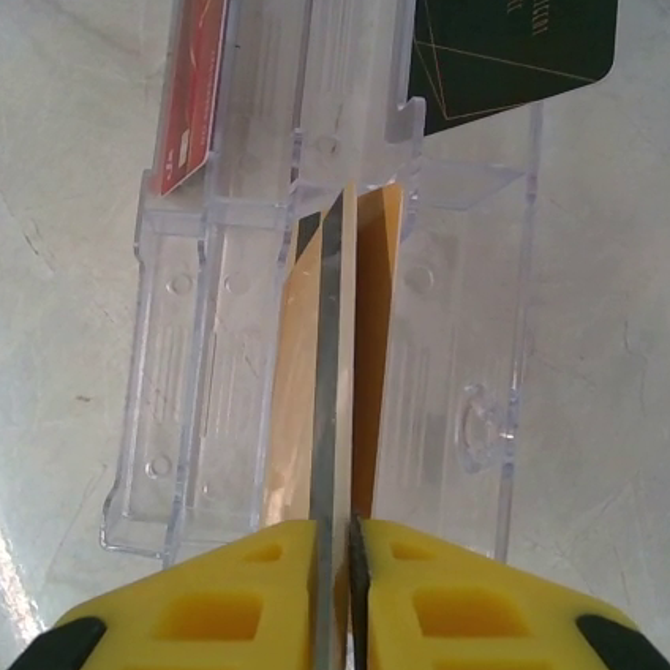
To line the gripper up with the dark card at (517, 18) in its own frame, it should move 3.3 cm right and 7.2 cm up.
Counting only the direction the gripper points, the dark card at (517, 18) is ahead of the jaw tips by 5.9 cm.
